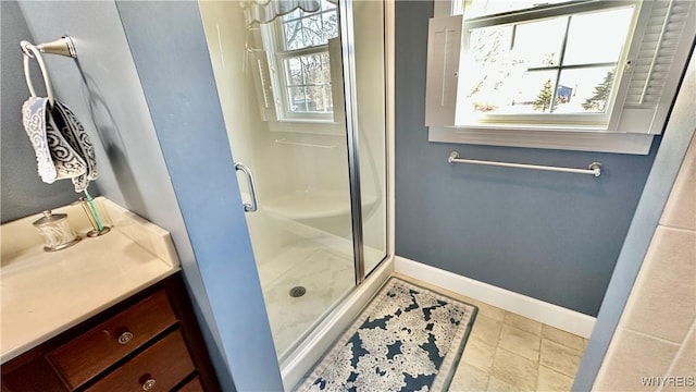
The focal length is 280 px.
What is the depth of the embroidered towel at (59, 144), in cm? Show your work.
Endpoints: (46, 98), (76, 192)
Actual size ≈ 28.4 cm
Apparent size = √((76 - 46)² + (192 - 98)²) = 99 px
Depth = focal length × actual size / apparent size = 280 × 28.4 / 99 = 80.3 cm
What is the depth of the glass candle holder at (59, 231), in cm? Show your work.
Endpoints: (47, 210), (64, 248)
Actual size ≈ 14.6 cm
Apparent size = √((64 - 47)² + (248 - 210)²) = 42 px
Depth = focal length × actual size / apparent size = 280 × 14.6 / 42 = 97.3 cm
